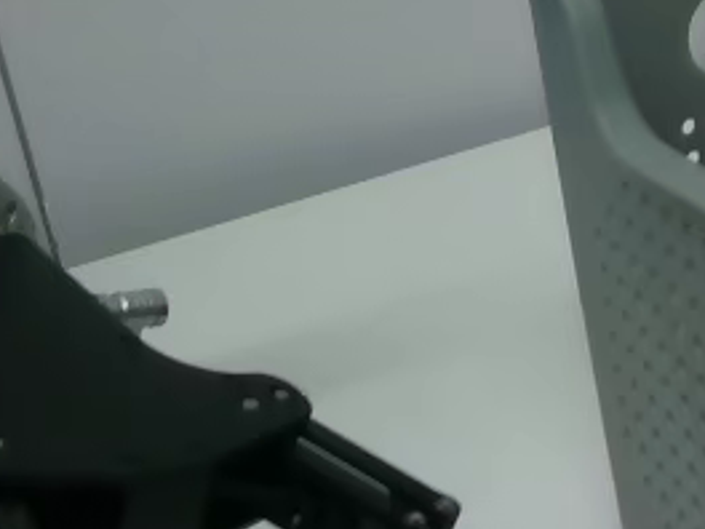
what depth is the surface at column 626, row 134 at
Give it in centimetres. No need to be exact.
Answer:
37
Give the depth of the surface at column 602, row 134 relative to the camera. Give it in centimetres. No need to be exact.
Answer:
38
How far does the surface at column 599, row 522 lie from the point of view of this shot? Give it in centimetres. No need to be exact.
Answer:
50
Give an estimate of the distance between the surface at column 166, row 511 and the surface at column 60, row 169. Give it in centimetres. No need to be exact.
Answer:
50
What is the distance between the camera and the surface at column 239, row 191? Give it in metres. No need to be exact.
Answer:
0.84
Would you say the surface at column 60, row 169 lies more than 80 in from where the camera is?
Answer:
no
